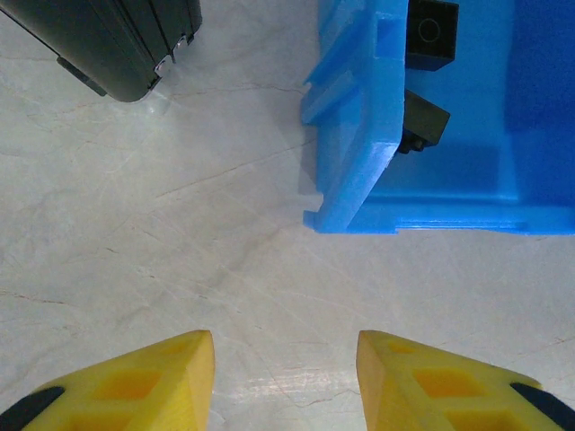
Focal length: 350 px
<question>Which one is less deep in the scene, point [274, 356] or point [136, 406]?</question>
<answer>Point [136, 406]</answer>
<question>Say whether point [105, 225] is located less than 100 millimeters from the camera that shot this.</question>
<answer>No</answer>
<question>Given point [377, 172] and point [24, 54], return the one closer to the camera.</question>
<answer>Point [377, 172]</answer>
